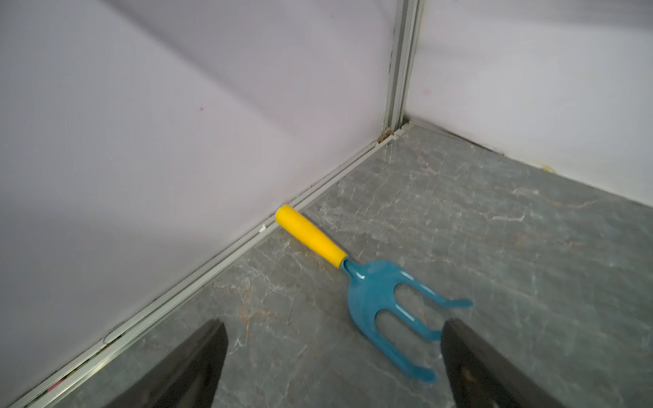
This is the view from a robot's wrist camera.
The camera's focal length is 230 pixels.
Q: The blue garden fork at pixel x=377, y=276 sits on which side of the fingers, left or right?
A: Right.
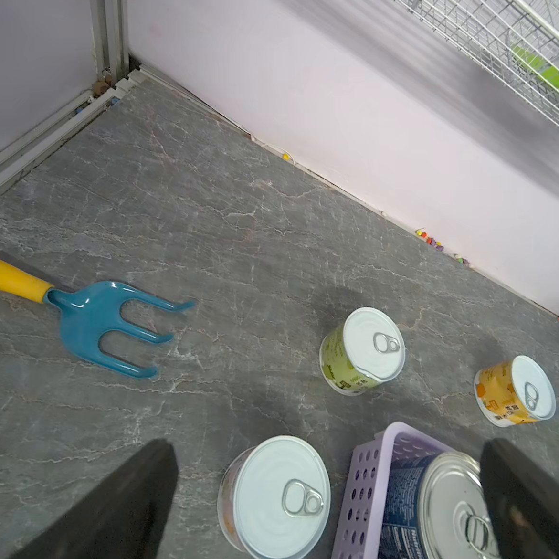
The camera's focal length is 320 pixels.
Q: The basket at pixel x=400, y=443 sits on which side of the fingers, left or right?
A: Right.
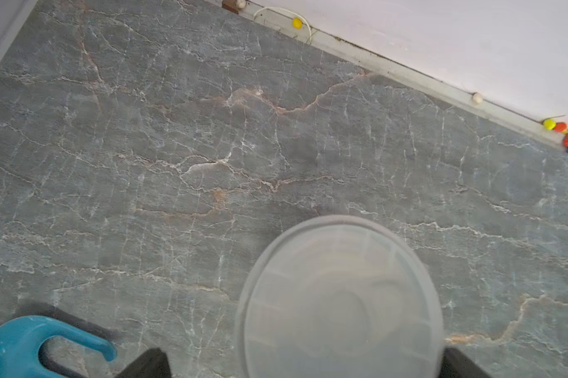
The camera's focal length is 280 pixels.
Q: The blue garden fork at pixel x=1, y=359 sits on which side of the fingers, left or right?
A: Left.
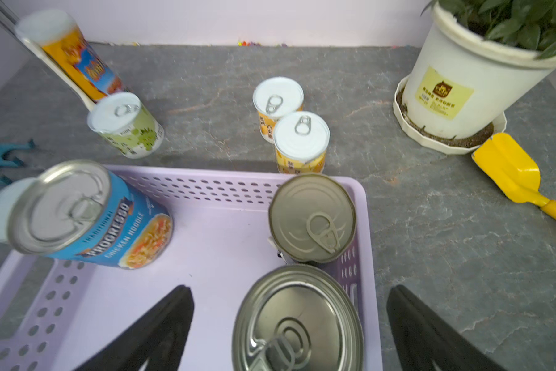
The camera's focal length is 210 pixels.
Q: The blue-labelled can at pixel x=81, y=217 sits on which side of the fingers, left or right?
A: Left.
